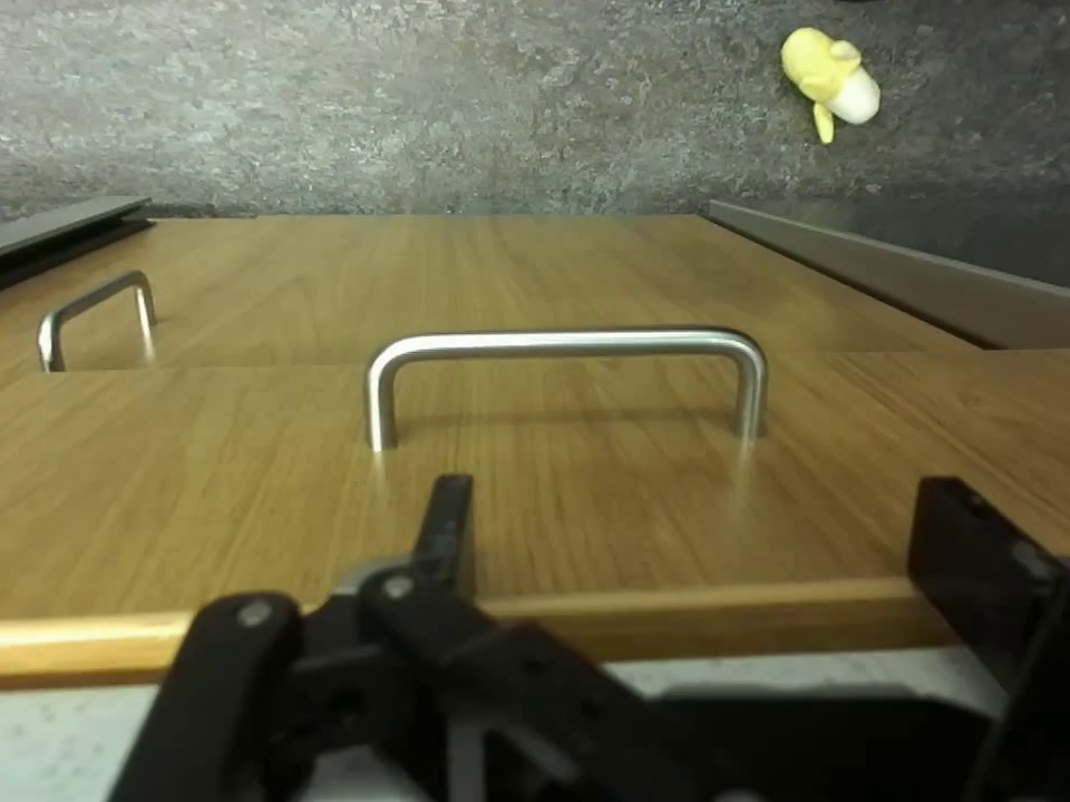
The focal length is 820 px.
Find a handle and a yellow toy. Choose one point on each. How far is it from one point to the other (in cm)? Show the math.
Handle: at (91, 299), depth ≈ 35.0 cm
Yellow toy: at (832, 77), depth ≈ 85.8 cm
Offset in the image plane ≈ 58.5 cm
Depth offset = 85.8 - 35.0 = 50.8 cm
Distance = sqrt(offset in the image plane^2 + depth offset^2) = sqrt(58.5^2 + 50.8^2) = 77.5 cm
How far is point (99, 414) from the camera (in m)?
0.233
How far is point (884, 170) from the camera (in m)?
0.939
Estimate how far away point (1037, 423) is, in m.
0.233
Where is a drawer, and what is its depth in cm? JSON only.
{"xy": [594, 501], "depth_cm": 18.9}
